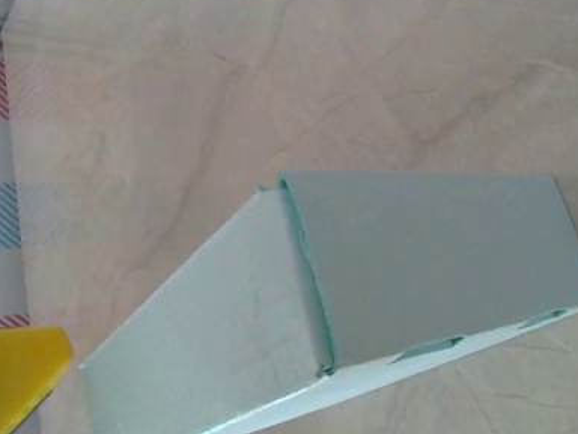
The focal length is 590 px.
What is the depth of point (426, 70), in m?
0.216
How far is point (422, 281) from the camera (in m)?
0.127
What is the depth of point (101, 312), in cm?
50.6
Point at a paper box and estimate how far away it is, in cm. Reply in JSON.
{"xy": [345, 284], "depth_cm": 11.5}
